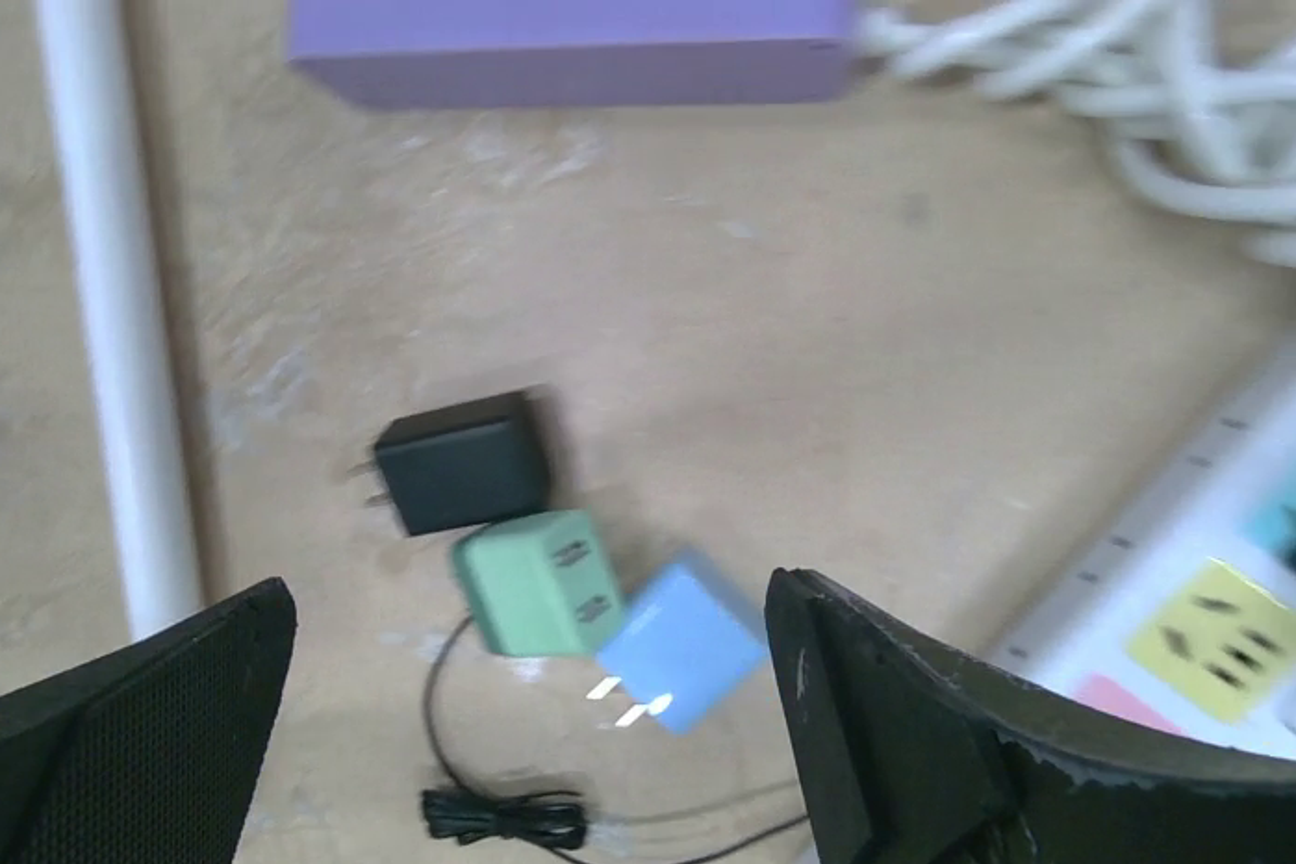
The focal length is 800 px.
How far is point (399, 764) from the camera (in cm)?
30.1
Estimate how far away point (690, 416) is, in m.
0.26
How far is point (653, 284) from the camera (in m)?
0.26
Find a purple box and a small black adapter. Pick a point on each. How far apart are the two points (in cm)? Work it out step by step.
Purple box: pixel (401, 54), depth ~ 22.1 cm
Small black adapter: pixel (460, 458), depth ~ 25.0 cm
Difference across the image ~ 11.4 cm
Depth difference = 25.0 - 22.1 = 2.9 cm
Distance = sqrt(difference across the image**2 + depth difference**2) = sqrt(11.4**2 + 2.9**2) = 11.8 cm
